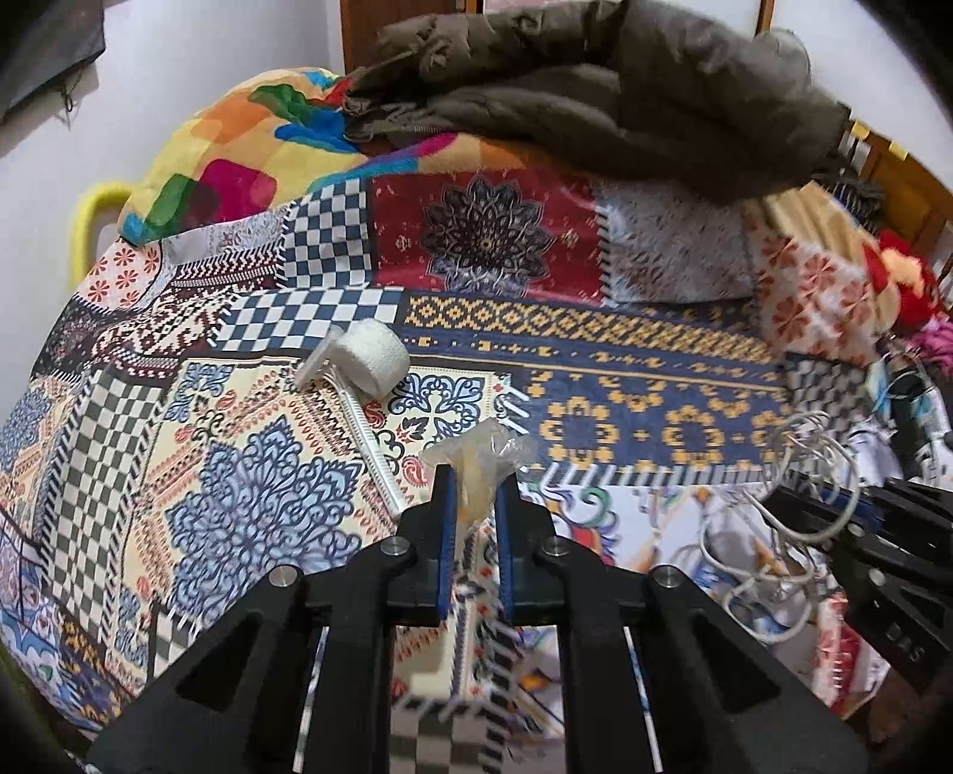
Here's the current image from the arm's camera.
**Question:** I need the width of the white tape roll near x=372, y=358. I need it in cm. A rough figure will do. Number only.
**Answer:** 4

**Question:** Checking: how far is the white tape roll near x=372, y=358 from my camera right now (cm)? A rough figure will do. Number only.
**Answer:** 17

